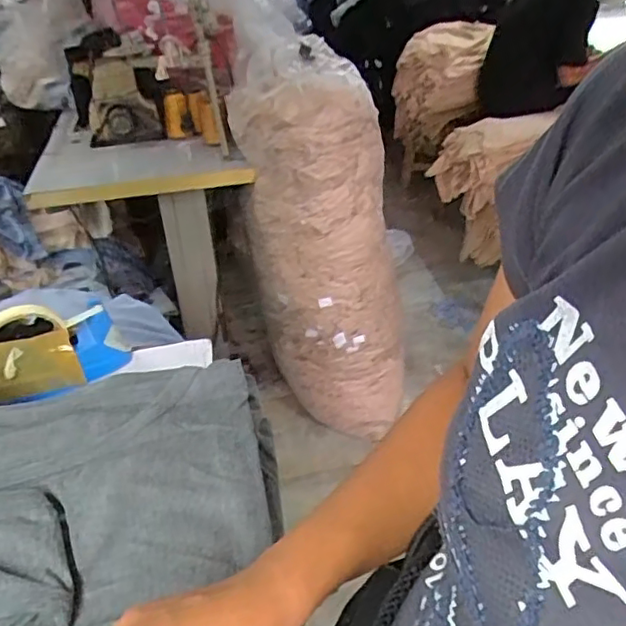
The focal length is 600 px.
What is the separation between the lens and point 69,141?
1.625 metres

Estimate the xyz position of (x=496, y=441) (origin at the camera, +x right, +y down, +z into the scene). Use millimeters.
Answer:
(71, 50, 232)

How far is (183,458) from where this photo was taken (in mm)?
457

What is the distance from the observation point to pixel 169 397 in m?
0.485

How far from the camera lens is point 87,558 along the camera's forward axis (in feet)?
1.348

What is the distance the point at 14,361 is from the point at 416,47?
7.014ft

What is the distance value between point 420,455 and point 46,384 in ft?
1.563

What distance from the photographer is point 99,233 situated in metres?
1.708

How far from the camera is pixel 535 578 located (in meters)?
0.202

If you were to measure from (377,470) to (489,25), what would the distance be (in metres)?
2.418

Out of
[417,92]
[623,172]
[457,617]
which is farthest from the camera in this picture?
[417,92]

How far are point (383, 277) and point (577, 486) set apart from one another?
1379 millimetres

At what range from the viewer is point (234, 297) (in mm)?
2215

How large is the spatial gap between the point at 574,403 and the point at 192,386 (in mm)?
348

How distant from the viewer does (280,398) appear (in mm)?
1838

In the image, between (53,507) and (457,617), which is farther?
(53,507)

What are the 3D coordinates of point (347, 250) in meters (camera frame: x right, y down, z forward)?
(0.085, -0.153, 1.474)

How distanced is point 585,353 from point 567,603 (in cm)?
8.1

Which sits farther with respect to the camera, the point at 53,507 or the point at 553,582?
the point at 53,507

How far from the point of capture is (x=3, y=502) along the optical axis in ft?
1.341

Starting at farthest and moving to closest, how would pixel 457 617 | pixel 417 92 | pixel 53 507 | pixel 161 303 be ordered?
pixel 417 92, pixel 161 303, pixel 53 507, pixel 457 617

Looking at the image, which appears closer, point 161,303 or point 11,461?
point 11,461

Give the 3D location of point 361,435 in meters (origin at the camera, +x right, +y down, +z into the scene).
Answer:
(0.140, 0.354, 1.738)
